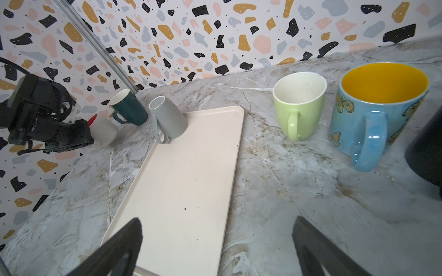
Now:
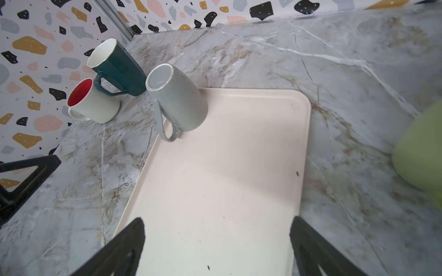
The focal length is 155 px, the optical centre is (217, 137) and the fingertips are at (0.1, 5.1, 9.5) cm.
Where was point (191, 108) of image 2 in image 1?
[176, 122]
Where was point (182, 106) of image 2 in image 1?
[170, 119]
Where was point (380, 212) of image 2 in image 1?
[277, 154]
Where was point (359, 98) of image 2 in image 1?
[269, 105]
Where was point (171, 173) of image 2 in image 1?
[162, 164]
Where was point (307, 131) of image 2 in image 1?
[241, 124]
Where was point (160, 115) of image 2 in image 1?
[156, 126]
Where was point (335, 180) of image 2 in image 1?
[257, 145]
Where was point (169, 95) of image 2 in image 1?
[163, 113]
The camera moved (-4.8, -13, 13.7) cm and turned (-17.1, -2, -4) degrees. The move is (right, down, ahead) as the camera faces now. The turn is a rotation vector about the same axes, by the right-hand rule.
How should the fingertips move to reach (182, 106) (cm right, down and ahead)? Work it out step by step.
Match in image 1: (170, 119)
Lens distortion: small
Without the rotation = (170, 119) rotated by (17.1, 2, 4) degrees = (175, 66)
Shift in y = 66 - 106 = -40 px
Pixels from centre = 66 - 137 = -71 px
Depth = (focal length * move down - pixels from centre * move ahead) / shift = (155 * (-13) - (-71) * 13.7) / (-40) = (-2015 - (-972.7)) / (-40) = -1042.3 / (-40) = 26.1 cm
Right of the camera: about -5.9 cm
Down from the camera: about -4.8 cm
Offset = (right, down, depth) - fingertips = (-5.9, -4.8, 26.1) - (0.1, 5.1, 9.5) = (-6.0, -9.9, 16.6) cm
Between the fingers? no
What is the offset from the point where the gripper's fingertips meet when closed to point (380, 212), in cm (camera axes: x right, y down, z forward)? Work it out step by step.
Match in image 1: (277, 154)
Lens distortion: small
Without the rotation = (277, 154) rotated by (17.1, 2, 4) degrees = (284, 112)
Shift in y = 112 - 212 = -100 px
Pixels from centre = 112 - 137 = -25 px
Depth = (focal length * move down - pixels from centre * move ahead) / shift = (155 * (-13) - (-25) * 13.7) / (-100) = (-2015 - (-342.5)) / (-100) = -1672.5 / (-100) = 16.7 cm
Right of the camera: about 17.6 cm
Down from the camera: about 7.7 cm
Offset = (right, down, depth) - fingertips = (17.6, 7.7, 16.7) - (0.1, 5.1, 9.5) = (17.5, 2.6, 7.2) cm
Between the fingers? no
